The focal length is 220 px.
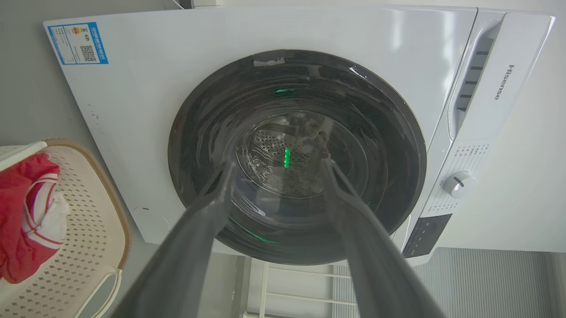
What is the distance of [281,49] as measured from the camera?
320 mm

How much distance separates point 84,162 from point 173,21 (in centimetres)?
28.2

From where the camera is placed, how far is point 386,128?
36.0 centimetres

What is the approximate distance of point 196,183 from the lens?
18.23 inches

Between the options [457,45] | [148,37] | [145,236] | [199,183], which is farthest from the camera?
[145,236]

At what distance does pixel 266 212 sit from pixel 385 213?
0.269 meters

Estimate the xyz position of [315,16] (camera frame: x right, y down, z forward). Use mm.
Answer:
(48, -196, 309)

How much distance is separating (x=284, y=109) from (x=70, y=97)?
470 millimetres

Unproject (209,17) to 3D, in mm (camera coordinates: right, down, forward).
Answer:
(-111, -207, 329)

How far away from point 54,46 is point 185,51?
278 mm

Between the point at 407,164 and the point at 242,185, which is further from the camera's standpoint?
the point at 242,185

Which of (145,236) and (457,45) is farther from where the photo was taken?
(145,236)

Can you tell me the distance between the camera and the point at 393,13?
0.294m

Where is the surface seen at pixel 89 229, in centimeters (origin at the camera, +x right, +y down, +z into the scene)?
(-40.7, 16.3, 44.1)

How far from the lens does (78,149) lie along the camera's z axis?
1.111 feet

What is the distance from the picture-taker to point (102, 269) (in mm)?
418

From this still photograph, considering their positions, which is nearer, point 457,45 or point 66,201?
point 457,45

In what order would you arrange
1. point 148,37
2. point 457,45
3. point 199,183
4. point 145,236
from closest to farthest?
point 457,45, point 148,37, point 199,183, point 145,236

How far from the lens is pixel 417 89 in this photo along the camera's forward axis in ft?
1.110

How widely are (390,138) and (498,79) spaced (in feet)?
0.614

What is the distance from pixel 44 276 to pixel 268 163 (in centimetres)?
49.1

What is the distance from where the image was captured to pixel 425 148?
36.5 centimetres

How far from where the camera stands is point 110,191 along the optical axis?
0.398 m
